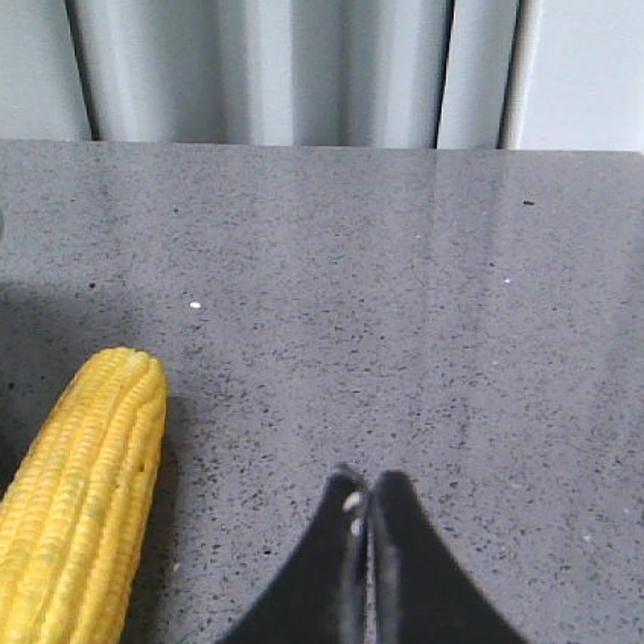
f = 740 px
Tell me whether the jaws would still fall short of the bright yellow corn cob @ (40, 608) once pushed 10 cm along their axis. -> no
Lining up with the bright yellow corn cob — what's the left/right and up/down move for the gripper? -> Go 9.7 cm left and 8.6 cm down.
